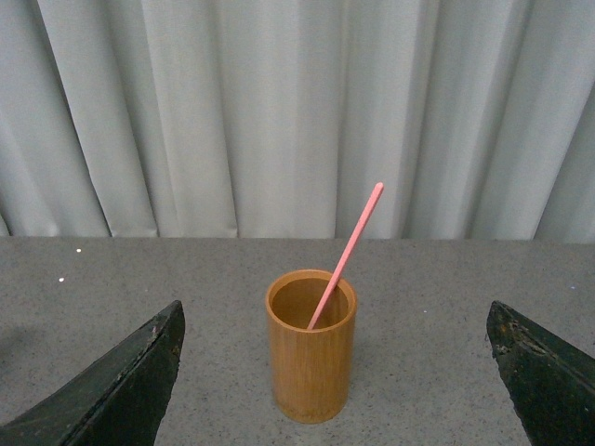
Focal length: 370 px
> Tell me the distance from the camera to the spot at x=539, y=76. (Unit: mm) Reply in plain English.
It's about 536 mm away.
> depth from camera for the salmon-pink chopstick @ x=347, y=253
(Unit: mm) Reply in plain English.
It's about 336 mm away.
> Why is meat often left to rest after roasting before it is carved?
Resting helps the meat keep its juices when it is cut.
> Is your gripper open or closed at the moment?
My gripper is open.
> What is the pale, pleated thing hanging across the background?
A curtain
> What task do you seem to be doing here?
Putting a stick in a cup, or taking it out
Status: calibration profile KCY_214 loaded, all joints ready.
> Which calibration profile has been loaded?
KCY_214
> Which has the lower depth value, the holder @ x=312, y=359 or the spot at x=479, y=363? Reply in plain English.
The holder @ x=312, y=359 is the nearer one.
